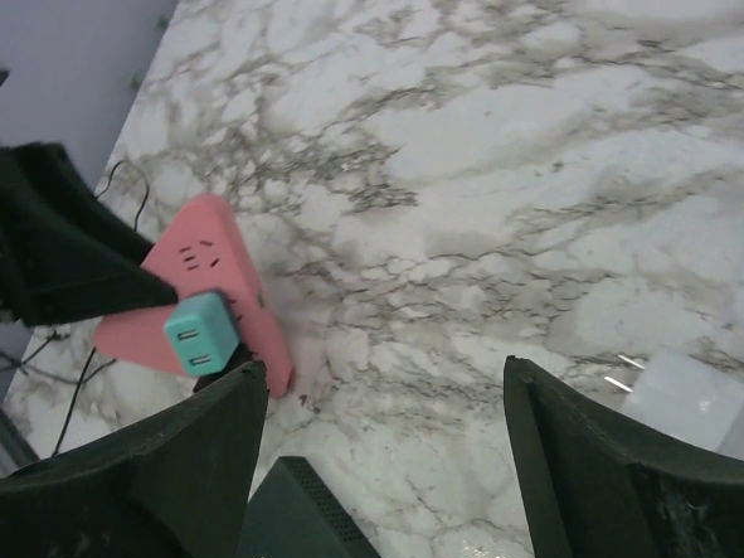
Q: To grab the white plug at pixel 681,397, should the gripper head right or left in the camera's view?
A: Right
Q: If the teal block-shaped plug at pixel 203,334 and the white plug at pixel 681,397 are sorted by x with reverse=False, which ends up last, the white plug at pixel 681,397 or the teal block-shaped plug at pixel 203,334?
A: The white plug
